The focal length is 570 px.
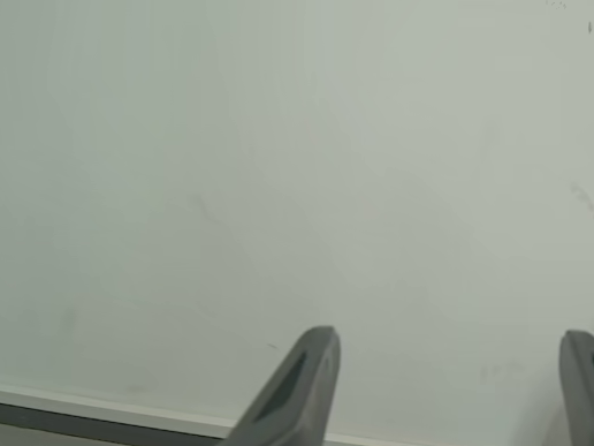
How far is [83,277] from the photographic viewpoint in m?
0.809

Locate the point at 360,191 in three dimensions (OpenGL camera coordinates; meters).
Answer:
(0.069, 0.035, -0.640)

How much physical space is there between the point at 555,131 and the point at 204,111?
1.238ft

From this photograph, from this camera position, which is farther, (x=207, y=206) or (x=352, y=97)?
(x=207, y=206)

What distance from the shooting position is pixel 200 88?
67.6 centimetres

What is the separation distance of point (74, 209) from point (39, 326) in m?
0.194

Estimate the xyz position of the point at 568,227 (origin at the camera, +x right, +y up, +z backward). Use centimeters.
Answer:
(28.5, 0.1, -56.3)

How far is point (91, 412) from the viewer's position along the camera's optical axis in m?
0.868

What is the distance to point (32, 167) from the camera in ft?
2.573

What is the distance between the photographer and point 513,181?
573 millimetres

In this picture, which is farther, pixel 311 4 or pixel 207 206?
pixel 207 206

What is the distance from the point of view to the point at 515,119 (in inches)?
21.92

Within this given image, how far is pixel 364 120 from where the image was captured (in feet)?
2.026

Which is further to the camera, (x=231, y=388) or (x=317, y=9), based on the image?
(x=231, y=388)

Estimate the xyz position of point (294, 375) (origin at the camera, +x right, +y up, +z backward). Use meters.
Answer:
(-0.001, -0.025, -0.096)

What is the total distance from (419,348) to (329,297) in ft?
0.413

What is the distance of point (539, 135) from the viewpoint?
0.551m

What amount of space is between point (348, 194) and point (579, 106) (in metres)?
0.264

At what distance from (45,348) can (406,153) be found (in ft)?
1.918

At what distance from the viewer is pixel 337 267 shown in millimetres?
676
